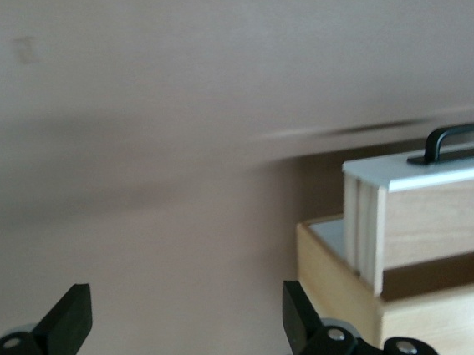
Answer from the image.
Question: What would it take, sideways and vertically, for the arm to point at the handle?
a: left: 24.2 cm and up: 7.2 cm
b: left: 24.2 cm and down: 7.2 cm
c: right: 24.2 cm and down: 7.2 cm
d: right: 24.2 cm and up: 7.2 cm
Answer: d

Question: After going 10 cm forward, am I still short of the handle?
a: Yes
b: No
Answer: a

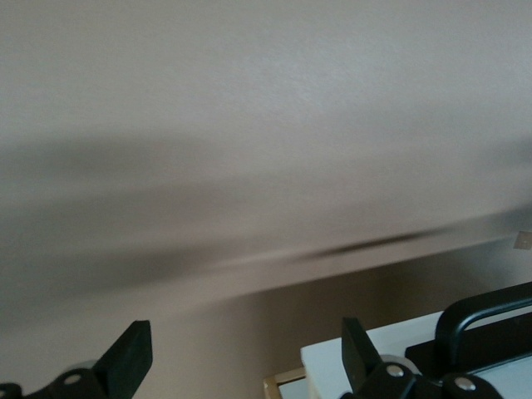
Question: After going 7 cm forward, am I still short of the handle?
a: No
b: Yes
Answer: a

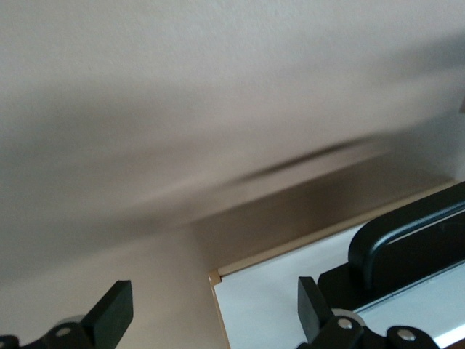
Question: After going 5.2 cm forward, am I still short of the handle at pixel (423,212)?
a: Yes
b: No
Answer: b

